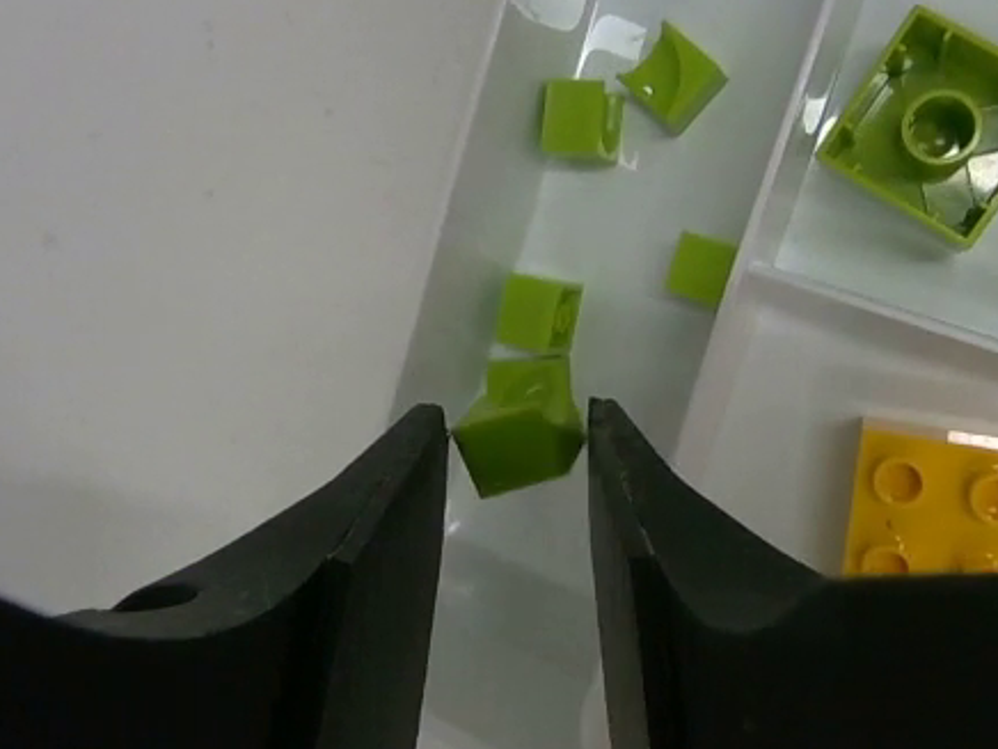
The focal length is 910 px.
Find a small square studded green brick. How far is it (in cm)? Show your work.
Location: (703, 262)
Edges: (690, 299), (710, 240)
Span in the image = sqrt((710 - 690)^2 + (299 - 240)^2) = 62 px
Physical span ≈ 1.2 cm
Distance = focal length * physical span / span in the image = 910 * 1.2 / 62 = 17.6 cm
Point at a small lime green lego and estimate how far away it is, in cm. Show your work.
Location: (676, 79)
Edges: (646, 108), (699, 48)
Span in the image = sqrt((699 - 646)^2 + (108 - 48)^2) = 80 px
Physical span ≈ 1.7 cm
Distance = focal length * physical span / span in the image = 910 * 1.7 / 80 = 19.3 cm
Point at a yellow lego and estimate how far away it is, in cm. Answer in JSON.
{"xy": [946, 502], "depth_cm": 15.9}
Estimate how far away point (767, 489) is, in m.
0.192
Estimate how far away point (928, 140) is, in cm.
16.6
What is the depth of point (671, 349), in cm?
20.1
